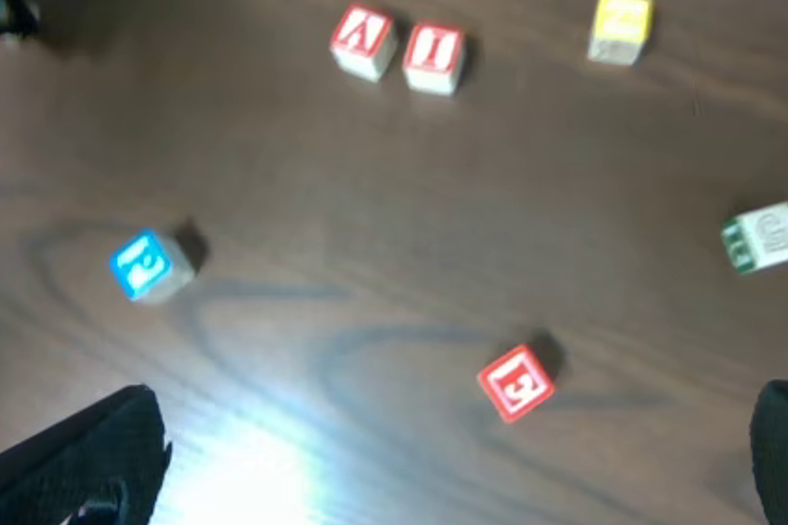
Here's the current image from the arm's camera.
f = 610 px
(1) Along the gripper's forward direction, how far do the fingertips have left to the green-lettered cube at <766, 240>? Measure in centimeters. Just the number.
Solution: 22.2
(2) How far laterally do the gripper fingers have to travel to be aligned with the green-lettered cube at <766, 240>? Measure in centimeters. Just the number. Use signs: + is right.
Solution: 17.2
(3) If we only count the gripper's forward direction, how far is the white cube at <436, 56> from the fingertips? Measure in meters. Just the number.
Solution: 0.303
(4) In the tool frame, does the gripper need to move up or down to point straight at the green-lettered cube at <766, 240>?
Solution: down
